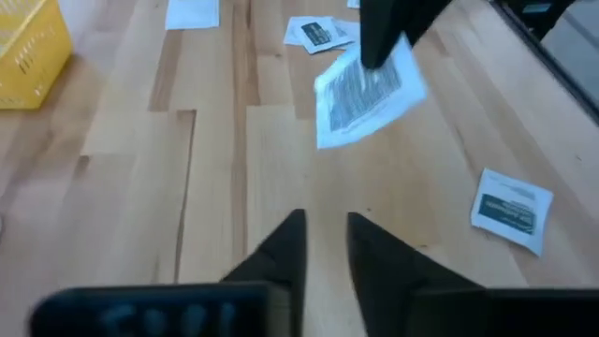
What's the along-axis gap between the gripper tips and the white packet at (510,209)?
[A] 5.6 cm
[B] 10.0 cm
B
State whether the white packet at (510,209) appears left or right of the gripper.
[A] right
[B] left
A
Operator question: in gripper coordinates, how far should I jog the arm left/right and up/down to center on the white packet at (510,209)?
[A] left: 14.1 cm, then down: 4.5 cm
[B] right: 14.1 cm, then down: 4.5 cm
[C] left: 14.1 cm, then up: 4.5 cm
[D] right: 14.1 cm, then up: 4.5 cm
B
